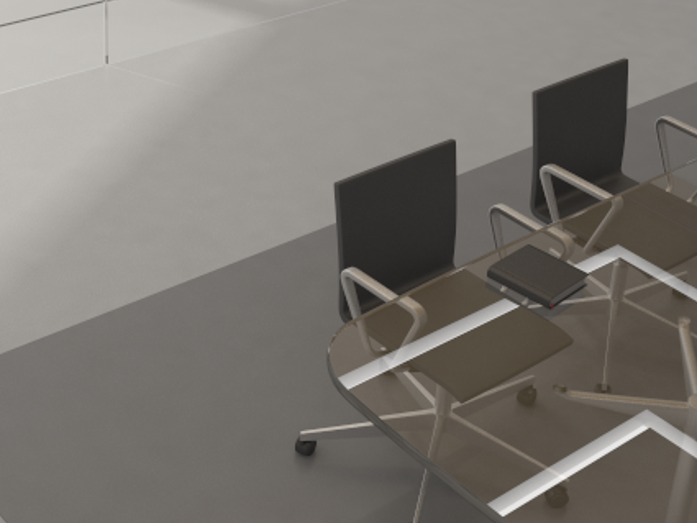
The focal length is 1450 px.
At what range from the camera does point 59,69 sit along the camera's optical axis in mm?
5839

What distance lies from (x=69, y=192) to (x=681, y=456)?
9.08 feet

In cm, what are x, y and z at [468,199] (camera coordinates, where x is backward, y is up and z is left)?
(-523, 23, -43)

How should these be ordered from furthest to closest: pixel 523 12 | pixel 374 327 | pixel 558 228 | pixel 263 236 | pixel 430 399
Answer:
pixel 523 12, pixel 263 236, pixel 558 228, pixel 374 327, pixel 430 399

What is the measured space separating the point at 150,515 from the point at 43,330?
882 mm

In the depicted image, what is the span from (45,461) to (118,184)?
1.49 meters

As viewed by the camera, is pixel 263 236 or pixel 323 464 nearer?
pixel 323 464

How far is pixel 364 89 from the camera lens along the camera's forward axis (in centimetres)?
595

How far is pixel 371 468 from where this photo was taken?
3.97 m

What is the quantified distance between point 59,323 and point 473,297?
5.14ft

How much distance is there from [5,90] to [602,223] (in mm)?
2883

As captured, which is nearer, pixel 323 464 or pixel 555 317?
pixel 555 317

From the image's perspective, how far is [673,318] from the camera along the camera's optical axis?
3.38 metres

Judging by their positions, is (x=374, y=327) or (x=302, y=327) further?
(x=302, y=327)

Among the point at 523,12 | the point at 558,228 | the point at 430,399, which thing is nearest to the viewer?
the point at 430,399

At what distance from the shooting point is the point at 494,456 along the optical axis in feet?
9.60

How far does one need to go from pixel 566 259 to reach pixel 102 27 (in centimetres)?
294

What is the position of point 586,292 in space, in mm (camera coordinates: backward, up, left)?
(-3446, -72, -561)

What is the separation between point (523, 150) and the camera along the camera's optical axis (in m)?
5.58

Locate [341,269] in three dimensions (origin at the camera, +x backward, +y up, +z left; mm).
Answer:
(-3748, -20, 17)

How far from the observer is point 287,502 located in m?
3.84

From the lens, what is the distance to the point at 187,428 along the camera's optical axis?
4.06 metres

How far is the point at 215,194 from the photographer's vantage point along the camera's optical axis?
5.15 meters
